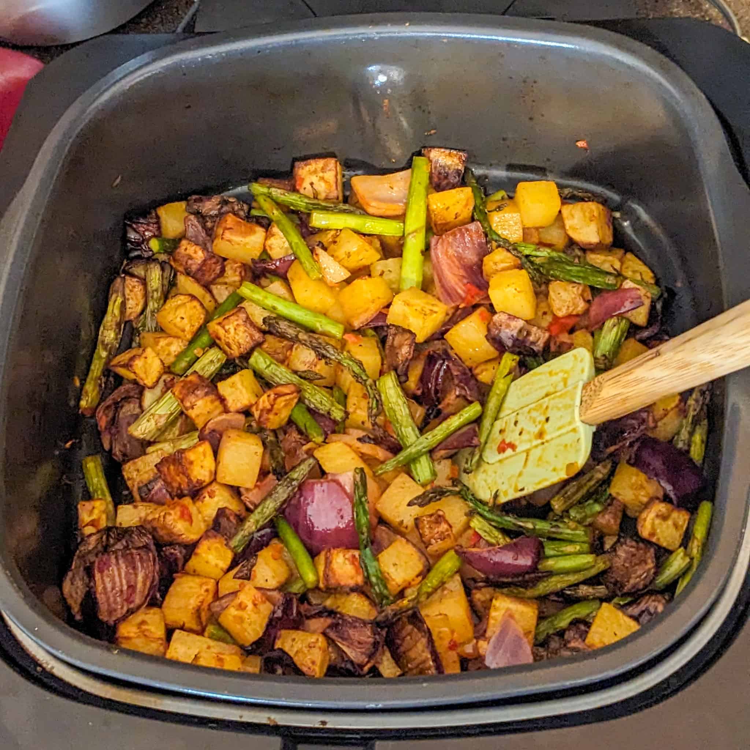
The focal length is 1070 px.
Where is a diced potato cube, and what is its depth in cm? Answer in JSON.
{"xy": [247, 615], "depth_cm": 38.0}
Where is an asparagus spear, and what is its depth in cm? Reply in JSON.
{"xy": [366, 541], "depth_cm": 39.4}
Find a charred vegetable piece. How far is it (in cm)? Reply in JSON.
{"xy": [105, 346], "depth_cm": 44.1}
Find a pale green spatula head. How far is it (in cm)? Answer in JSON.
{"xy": [536, 432], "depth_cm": 39.6}
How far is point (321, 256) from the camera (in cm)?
43.6
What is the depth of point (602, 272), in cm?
43.1
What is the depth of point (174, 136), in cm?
43.9
